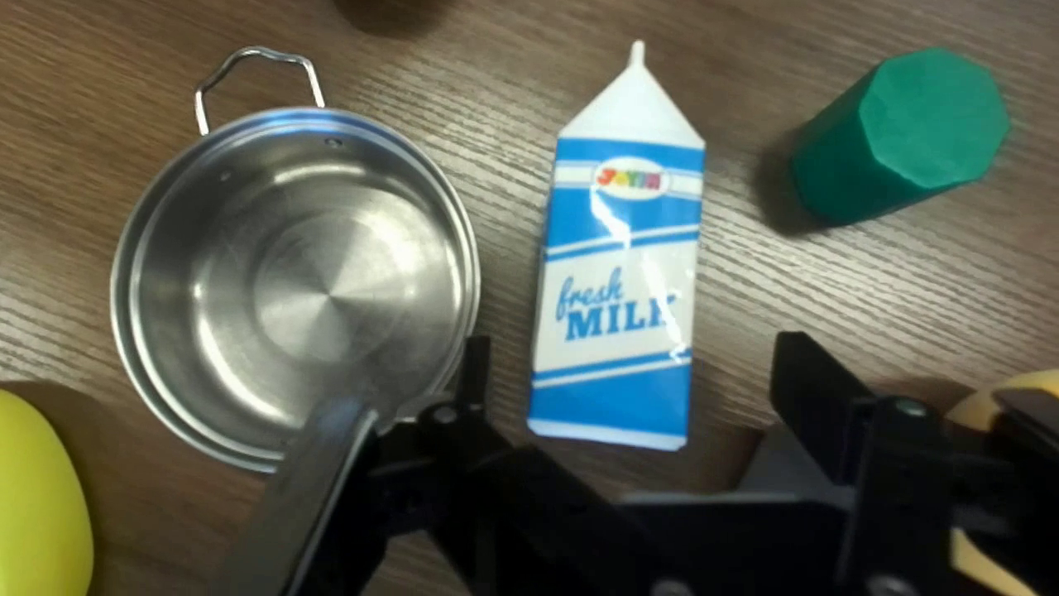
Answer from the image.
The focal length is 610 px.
- the green block at (907, 137) breadth: 4 cm
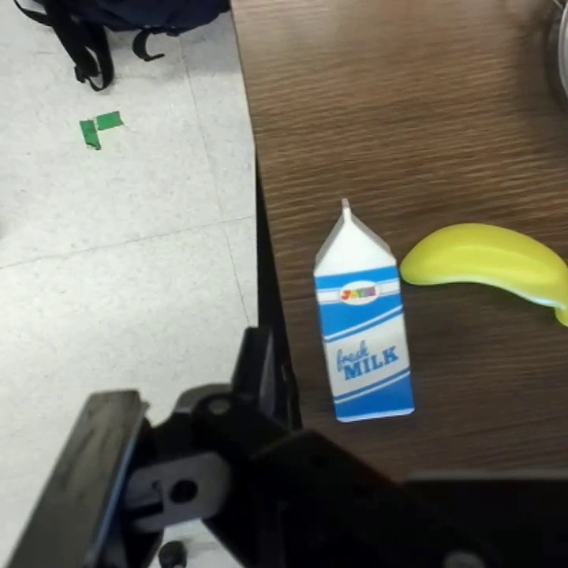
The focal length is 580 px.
- the milk carton at (366, 339) breadth: 4 cm
